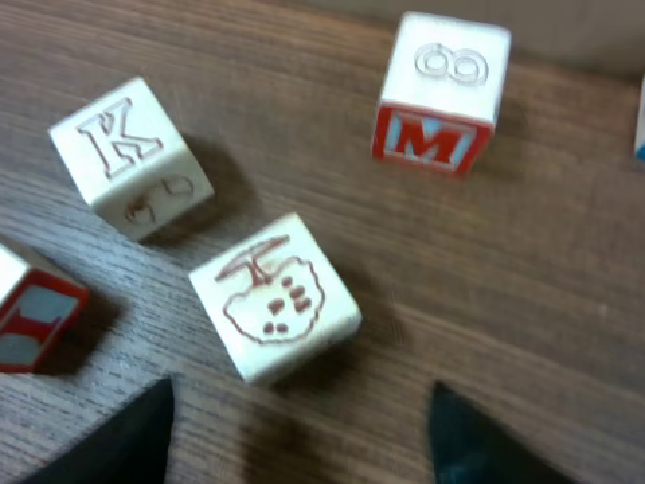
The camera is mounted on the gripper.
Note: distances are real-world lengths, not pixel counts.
Between the point at column 547, row 390 and the point at column 620, row 309, how far is it? Answer: 3.2 cm
Between the point at column 368, row 109 and the point at column 442, row 288, how far is it? Answer: 6.5 cm
Between the point at column 249, row 188 and the point at column 315, row 79, how far is it? Answer: 4.7 cm
Are the camera and the point at column 28, row 369 less than 7 cm apart? Answer yes or no. Answer: no
